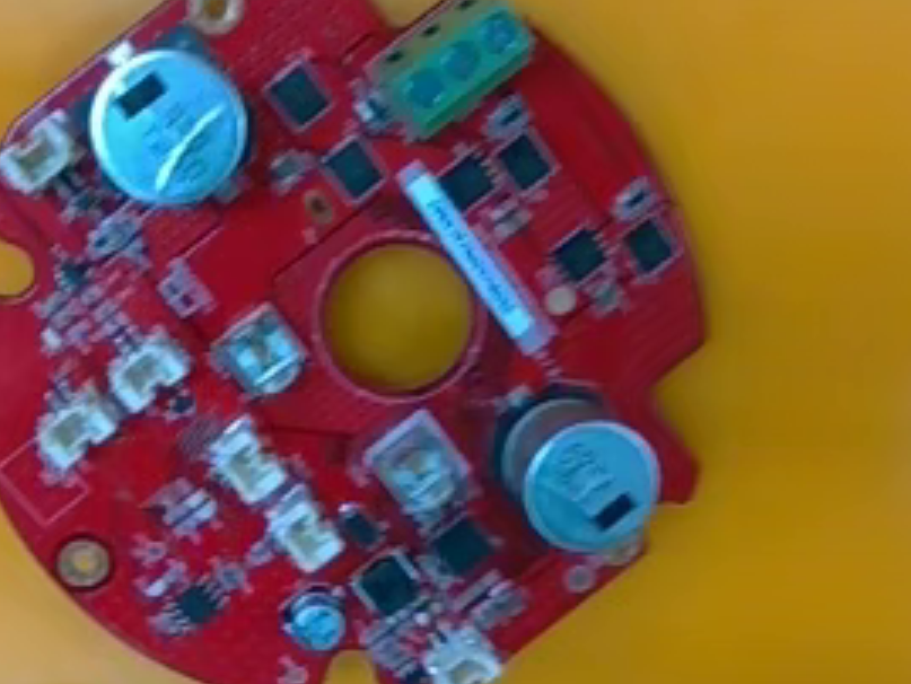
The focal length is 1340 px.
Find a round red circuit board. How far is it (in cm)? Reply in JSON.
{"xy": [130, 421], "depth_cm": 16.3}
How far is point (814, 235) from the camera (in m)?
0.170
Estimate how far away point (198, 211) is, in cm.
15.8
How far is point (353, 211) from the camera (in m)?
0.161
